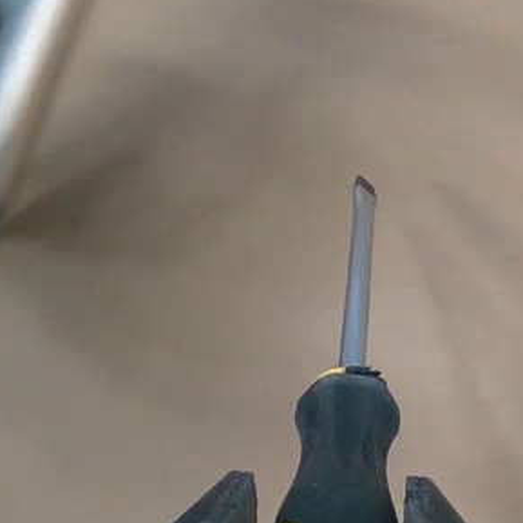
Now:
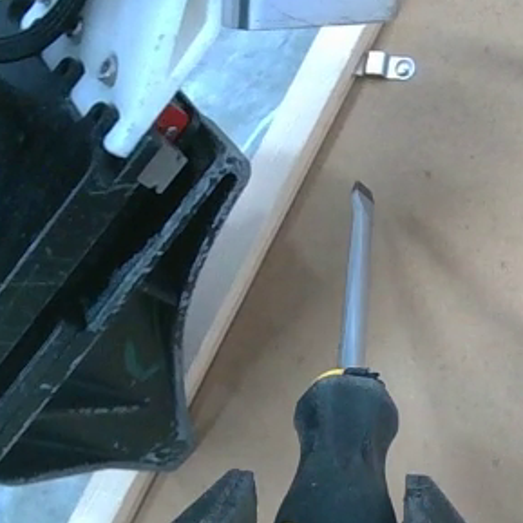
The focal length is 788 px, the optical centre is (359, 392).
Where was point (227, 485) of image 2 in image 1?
on the gripper
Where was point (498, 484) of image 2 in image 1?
[310, 318]
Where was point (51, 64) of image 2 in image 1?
out of view
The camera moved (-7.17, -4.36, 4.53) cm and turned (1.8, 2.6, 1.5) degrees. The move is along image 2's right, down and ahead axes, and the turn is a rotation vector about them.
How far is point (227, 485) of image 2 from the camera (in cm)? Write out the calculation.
Same point in image 1: it moves with the camera, so can't triangulate
Depth ≈ 13.5 cm
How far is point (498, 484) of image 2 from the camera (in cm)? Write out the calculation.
Same point in image 1: (310, 318)
Lens distortion: small
Corrected for the turn = (310, 318) rotated by (-1.8, -2.6, -1.5) degrees = (273, 344)
Disparity in x = 273 - 498 = -225 px
Pixels from centre = 273 - 359 = -86 px
Depth = (focal length · move right - pixels from centre · move ahead) / disparity = (788 · (-7.17) - (-86) · 4.53) / (-225) = (-5649.96 - (-389.58)) / (-225) = -5260.38 / (-225) = 23.4 cm
